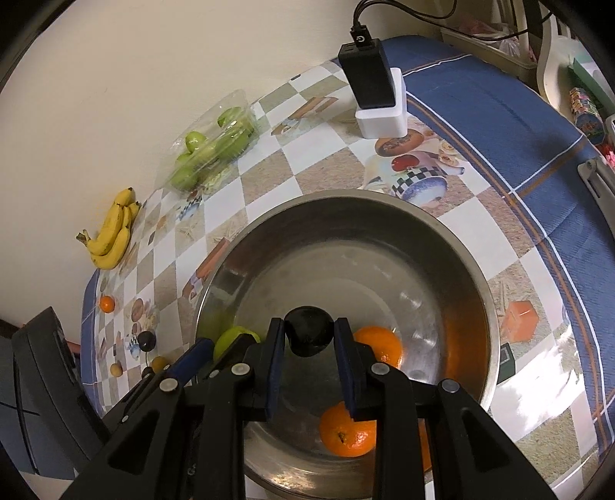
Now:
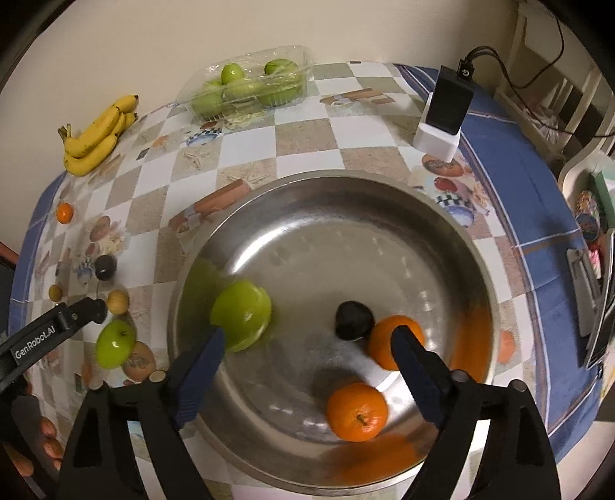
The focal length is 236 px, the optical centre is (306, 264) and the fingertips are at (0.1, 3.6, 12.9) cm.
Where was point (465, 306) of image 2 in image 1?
[451, 293]
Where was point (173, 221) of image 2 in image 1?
[184, 291]
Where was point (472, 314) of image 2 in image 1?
[461, 300]
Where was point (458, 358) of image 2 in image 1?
[454, 353]
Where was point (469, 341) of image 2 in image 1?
[465, 332]
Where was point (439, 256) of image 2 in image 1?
[409, 248]
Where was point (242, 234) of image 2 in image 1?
[229, 289]
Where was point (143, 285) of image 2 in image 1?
[176, 348]
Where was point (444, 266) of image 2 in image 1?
[417, 256]
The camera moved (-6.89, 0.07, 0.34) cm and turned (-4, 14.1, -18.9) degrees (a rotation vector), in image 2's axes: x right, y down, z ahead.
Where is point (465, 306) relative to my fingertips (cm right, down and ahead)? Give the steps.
Same point in image 1: (451, 293)
Lens distortion: too large to triangulate
Depth by eye: about 14.5 cm
Right of the camera: about 11.9 cm
Down from the camera: about 3.2 cm
From the fingertips = (right, down, depth) - fingertips = (11.9, 3.2, 14.5) - (0.1, 3.6, 12.9) = (11.8, -0.4, 1.6) cm
Would the fingertips close on that exact spot? no
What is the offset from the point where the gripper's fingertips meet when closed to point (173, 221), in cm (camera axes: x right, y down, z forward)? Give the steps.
Same point in image 1: (184, 291)
Lens distortion: significant, but it mostly cancels in the depth
Corrected for the turn = (184, 291) rotated by (4, -14.1, 18.9) degrees = (99, 219)
Disparity in x = 99 - 173 = -74 px
Pixels from centre = 99 - 306 = -207 px
Depth = (focal length * move right - pixels from centre * move ahead) / disparity = (236 * (-6.89) - (-207) * 0.34) / (-74) = (-1626.04 - (-70.38)) / (-74) = -1555.66 / (-74) = 21.0 cm
Right of the camera: about -13.5 cm
Down from the camera: about -4.4 cm
From the fingertips = (right, down, depth) - fingertips = (-13.5, -4.4, 21.0) - (0.1, 3.6, 12.9) = (-13.6, -8.0, 8.1) cm
Would the fingertips close on that exact spot? no
